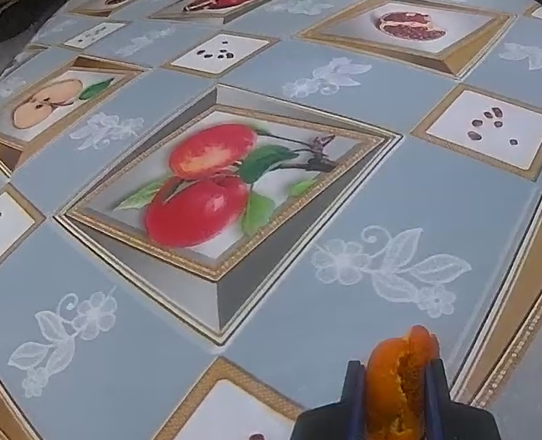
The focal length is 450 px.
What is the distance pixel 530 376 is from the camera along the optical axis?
121 millimetres

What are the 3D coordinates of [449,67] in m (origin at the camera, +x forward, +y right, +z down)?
(0.263, 0.110, -0.103)

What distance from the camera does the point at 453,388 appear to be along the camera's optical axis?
0.413 feet

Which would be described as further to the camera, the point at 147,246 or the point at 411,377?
the point at 147,246

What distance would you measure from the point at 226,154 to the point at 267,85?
0.224 feet

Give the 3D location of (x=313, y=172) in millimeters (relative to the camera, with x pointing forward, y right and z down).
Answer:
(208, 19, -22)

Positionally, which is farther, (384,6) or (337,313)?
(384,6)

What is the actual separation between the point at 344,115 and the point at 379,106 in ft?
0.07

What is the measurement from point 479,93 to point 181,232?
0.18 m

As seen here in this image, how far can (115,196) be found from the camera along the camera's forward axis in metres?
0.22

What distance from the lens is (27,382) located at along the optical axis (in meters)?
0.16

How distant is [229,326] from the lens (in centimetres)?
15.9

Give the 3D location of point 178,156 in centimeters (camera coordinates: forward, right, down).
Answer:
(23.7, -5.1, -3.4)

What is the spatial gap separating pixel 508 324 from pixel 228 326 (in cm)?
10.1

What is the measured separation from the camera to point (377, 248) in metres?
0.17

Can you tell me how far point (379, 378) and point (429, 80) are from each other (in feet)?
0.68

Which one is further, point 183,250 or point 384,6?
point 384,6

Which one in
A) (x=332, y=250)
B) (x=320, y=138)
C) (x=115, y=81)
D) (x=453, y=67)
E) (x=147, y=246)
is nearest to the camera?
(x=332, y=250)

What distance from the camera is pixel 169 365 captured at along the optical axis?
6.03 inches

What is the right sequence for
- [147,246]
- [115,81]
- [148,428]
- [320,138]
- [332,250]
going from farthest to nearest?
[115,81] → [320,138] → [147,246] → [332,250] → [148,428]

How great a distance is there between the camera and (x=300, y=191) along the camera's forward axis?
0.20 m

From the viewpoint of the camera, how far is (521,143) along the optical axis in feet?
0.66

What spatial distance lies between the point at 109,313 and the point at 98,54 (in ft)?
0.99
